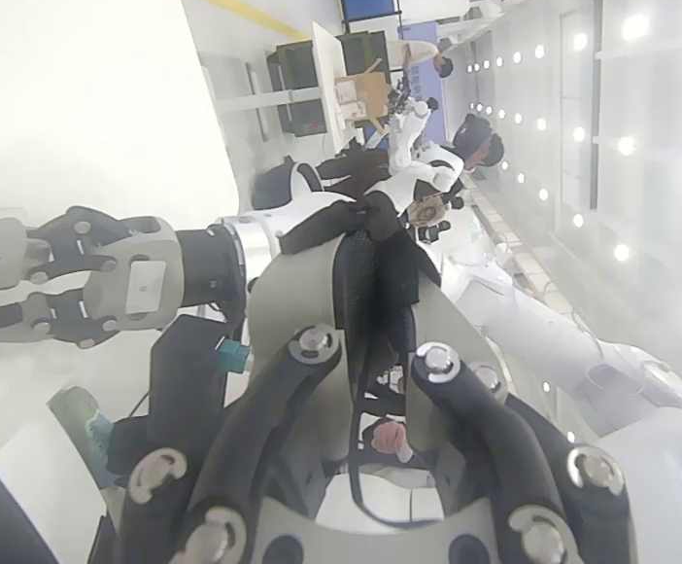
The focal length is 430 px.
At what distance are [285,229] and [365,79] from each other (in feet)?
7.240

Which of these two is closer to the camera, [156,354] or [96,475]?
[156,354]

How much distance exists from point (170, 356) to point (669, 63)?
6074 mm

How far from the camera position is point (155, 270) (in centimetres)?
29.8

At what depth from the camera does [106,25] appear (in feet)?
1.556

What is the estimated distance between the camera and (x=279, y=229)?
339mm

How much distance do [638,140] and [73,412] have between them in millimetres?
6044

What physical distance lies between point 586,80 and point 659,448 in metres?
6.721

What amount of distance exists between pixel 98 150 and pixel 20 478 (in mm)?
528

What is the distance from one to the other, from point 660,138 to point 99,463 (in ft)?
19.268

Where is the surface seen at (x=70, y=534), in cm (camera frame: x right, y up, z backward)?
(-41.9, -39.3, -77.2)

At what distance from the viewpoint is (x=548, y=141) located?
21.147ft

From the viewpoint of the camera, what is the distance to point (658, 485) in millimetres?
378

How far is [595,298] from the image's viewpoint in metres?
5.879

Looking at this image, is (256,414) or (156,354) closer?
(256,414)

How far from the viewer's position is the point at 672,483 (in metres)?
0.374

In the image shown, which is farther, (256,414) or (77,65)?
(77,65)

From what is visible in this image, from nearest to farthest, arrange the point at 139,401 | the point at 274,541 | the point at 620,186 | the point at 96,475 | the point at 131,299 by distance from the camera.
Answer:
1. the point at 274,541
2. the point at 131,299
3. the point at 96,475
4. the point at 139,401
5. the point at 620,186

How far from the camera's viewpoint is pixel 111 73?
477 mm

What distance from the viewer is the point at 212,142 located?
68.3 centimetres

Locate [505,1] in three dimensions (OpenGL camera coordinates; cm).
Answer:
(246.0, 416.3, -587.5)

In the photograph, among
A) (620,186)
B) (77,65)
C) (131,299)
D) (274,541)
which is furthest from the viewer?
(620,186)

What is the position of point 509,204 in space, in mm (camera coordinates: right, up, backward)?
(2855, 1308, -6872)
